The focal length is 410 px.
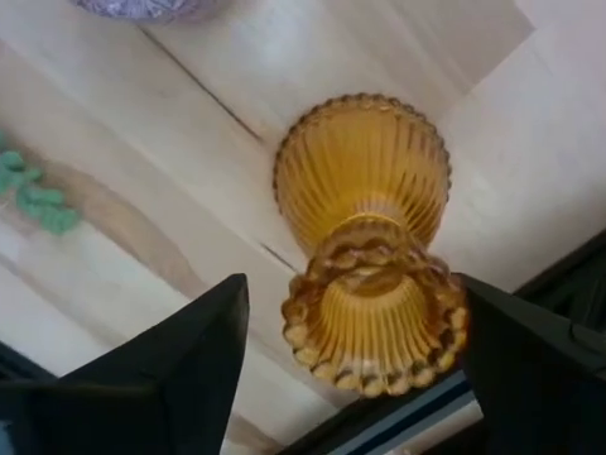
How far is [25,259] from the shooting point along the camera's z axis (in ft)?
0.647

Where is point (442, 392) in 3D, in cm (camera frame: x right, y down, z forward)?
(6.4, 7.6, 18.5)

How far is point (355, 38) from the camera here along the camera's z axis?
0.139 metres

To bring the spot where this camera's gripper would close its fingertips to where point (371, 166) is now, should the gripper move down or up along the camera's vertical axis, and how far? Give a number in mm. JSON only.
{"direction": "up", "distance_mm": 37}

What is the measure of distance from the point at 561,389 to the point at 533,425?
1.2cm

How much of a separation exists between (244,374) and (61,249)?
0.352 feet

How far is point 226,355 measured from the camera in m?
0.086

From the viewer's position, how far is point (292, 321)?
0.295ft

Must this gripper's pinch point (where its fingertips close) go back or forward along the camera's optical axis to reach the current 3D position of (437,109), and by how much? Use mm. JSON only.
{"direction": "forward", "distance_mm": 38}

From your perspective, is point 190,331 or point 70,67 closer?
point 190,331

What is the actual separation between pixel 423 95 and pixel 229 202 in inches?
3.43

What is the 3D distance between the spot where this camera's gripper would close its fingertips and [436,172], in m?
0.054

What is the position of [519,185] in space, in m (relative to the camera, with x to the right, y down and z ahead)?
(0.084, -0.016, 0.155)

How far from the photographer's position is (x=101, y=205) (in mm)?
180

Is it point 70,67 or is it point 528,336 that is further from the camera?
point 70,67

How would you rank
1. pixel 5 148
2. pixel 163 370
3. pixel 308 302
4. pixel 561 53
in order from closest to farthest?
pixel 163 370, pixel 308 302, pixel 561 53, pixel 5 148

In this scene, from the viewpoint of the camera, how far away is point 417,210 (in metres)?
0.121

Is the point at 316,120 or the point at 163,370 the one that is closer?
the point at 163,370

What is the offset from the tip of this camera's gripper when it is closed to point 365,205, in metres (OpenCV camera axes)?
(0.002, -0.024, 0.002)

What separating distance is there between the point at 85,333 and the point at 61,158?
9.4 cm

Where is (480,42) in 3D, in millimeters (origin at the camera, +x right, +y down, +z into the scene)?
(60, -62, 135)

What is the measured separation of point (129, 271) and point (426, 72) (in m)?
0.154

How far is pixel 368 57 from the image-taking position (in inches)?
5.57

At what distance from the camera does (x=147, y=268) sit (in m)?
0.192

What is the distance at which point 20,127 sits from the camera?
16.7 cm

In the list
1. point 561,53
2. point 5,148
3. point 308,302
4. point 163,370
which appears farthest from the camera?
point 5,148
